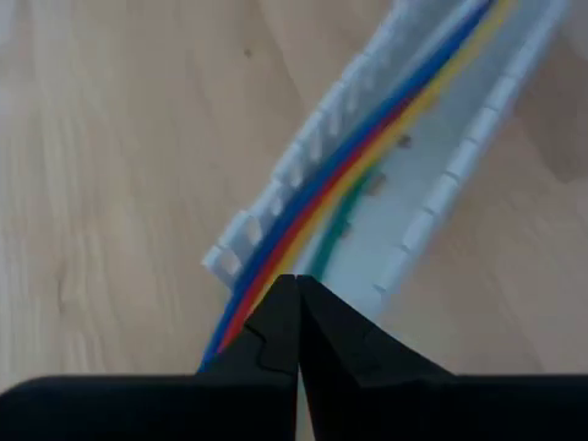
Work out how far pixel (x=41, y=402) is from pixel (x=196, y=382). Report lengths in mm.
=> 14 mm
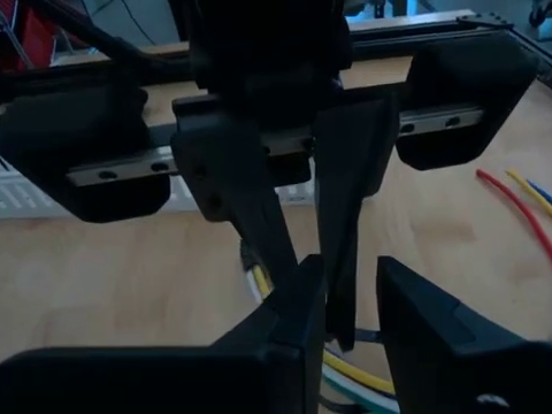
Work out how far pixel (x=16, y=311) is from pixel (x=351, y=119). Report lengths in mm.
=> 266 mm
